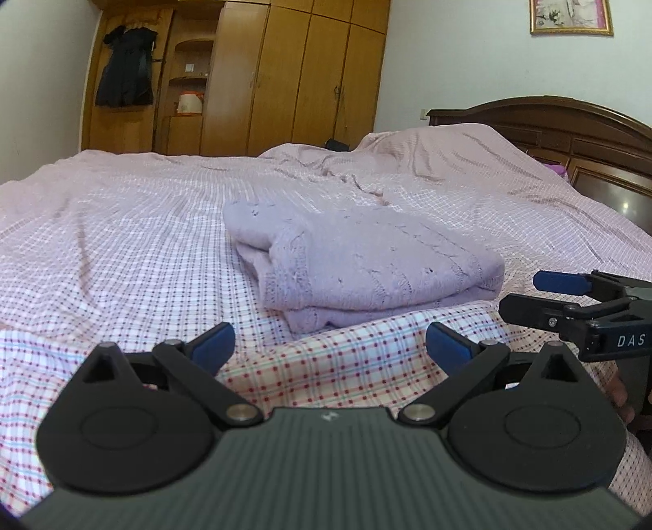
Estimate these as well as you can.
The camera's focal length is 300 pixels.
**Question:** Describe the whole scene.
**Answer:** A bedroom is seen from just above a bed with checked bedding, with a folded lilac knit lying on it. Wooden wardrobes stand at the back, with a dark garment hanging at the left, and a dark wooden headboard is on the right. Black gripper jaws with blue pads fill the bottom, and another gripper marked 05 reaches in from the right.

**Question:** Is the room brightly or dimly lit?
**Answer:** The room is fairly brightly and evenly lit.

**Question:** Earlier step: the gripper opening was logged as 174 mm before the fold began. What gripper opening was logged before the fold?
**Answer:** The logged gripper opening was 174 mm.

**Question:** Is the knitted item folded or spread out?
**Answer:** The knitted item is folded.

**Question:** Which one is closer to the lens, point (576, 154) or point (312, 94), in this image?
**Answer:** point (576, 154)

